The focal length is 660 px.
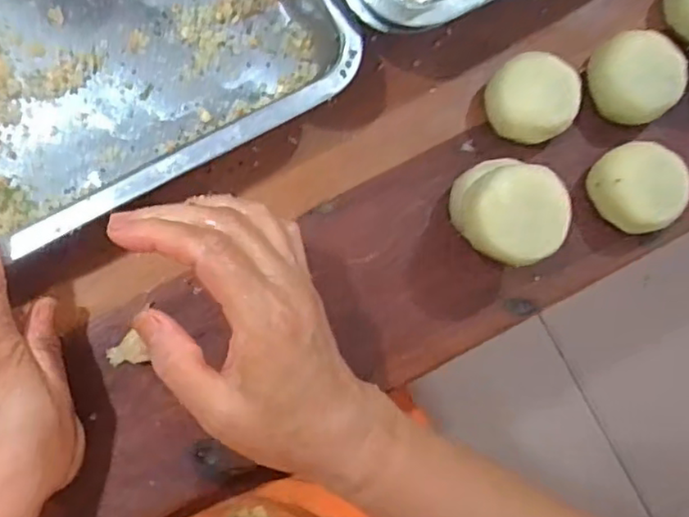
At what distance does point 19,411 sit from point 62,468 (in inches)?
1.61

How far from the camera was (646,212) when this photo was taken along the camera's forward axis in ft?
1.360

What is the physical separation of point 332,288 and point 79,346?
0.508 feet

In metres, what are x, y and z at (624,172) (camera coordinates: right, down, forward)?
(0.161, -0.050, 0.415)

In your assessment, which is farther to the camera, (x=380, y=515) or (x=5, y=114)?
(x=5, y=114)

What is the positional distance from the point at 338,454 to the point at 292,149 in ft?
0.651

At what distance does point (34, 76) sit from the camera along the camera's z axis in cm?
38.2

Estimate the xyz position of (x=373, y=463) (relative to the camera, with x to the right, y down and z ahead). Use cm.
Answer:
(1.2, 9.3, 29.8)

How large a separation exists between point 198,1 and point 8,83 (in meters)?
0.127

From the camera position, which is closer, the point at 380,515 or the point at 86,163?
the point at 380,515

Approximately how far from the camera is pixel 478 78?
0.434m

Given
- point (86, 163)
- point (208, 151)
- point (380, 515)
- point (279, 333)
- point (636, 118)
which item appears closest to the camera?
point (279, 333)

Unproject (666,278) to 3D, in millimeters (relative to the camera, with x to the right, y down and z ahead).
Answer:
(535, 37, 1197)

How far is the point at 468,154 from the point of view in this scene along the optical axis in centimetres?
42.9

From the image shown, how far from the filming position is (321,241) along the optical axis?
0.403 meters

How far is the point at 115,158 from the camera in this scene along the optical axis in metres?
0.387

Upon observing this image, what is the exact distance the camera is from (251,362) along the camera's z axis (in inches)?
10.62

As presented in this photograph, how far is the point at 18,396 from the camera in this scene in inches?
11.98

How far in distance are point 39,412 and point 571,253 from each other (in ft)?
1.064

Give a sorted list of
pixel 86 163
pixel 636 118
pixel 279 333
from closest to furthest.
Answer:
1. pixel 279 333
2. pixel 86 163
3. pixel 636 118

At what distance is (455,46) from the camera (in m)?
0.437
